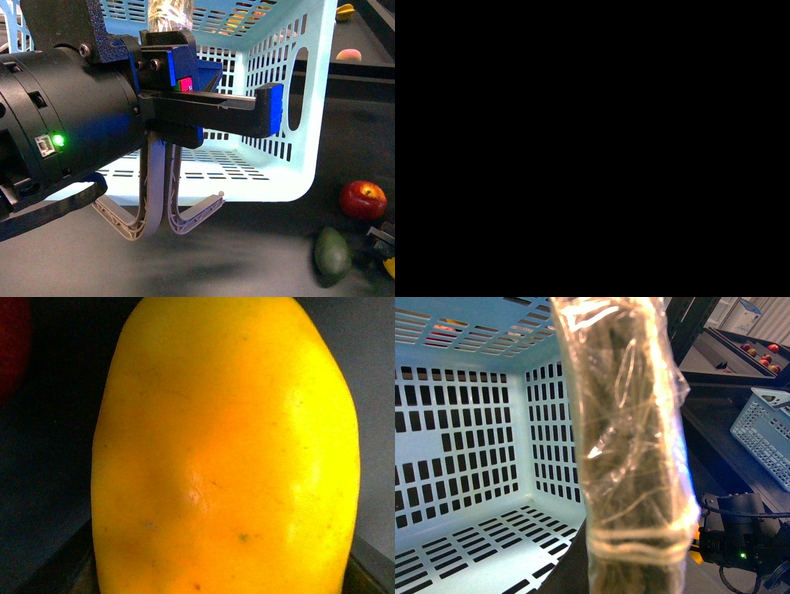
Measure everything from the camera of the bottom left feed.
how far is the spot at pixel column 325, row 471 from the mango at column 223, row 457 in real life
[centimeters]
2 centimeters
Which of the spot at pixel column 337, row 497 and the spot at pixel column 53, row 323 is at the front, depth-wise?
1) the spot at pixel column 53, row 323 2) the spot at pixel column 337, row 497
2
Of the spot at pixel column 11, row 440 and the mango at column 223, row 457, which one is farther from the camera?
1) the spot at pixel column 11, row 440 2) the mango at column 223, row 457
1
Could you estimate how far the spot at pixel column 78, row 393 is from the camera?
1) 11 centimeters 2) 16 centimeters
1
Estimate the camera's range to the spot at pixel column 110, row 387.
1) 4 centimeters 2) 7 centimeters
2
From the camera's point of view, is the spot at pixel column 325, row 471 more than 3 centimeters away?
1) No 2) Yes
2
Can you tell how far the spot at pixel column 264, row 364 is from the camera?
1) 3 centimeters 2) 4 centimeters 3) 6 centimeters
3
